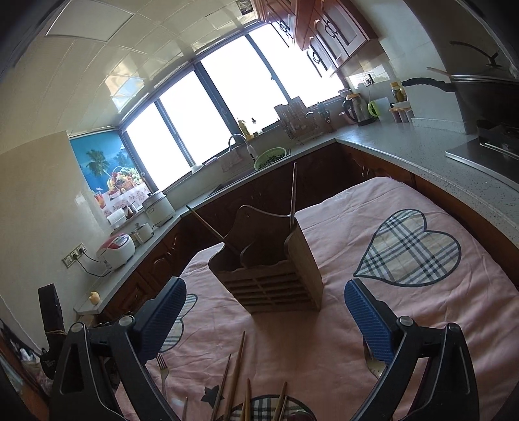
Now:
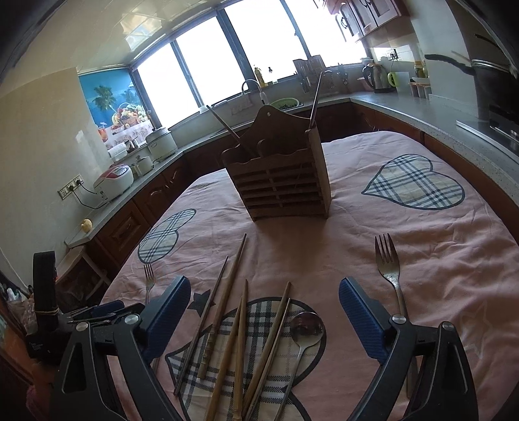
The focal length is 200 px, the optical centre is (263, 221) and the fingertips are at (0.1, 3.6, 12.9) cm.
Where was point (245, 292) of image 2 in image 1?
[248, 390]
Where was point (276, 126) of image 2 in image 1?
[257, 228]
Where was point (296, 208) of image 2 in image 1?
[289, 305]
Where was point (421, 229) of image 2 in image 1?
[413, 314]
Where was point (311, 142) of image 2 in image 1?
[291, 252]
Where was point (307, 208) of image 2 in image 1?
[299, 305]
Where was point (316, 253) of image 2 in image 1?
[308, 353]
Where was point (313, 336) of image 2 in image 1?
out of view
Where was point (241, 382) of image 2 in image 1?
out of view
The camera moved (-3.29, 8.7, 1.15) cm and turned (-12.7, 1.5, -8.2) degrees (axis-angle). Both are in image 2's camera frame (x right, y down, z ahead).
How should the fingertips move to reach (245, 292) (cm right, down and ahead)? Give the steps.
Match in image 1: (248, 390)
Lens distortion: too large to triangulate
Depth: about 22.4 cm
Right of the camera: about -2.1 cm
Down from the camera: about 8.3 cm
From the fingertips = (right, down, depth) - fingertips = (-2.1, 8.3, 22.4) - (0.1, 3.6, 12.9) = (-2.2, 4.7, 9.5) cm
If I closed now, would that point be between the fingertips? no
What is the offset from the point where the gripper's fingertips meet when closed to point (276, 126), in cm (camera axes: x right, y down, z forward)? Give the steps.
Match in image 1: (257, 228)
Lens distortion: too large to triangulate
Depth: about 28.1 cm
Right of the camera: about 2.0 cm
Down from the camera: about -14.6 cm
From the fingertips = (right, down, depth) - fingertips = (2.0, -14.6, 28.1) - (0.1, 3.6, 12.9) = (1.9, -18.2, 15.2) cm
If I closed now, would that point be between the fingertips? no
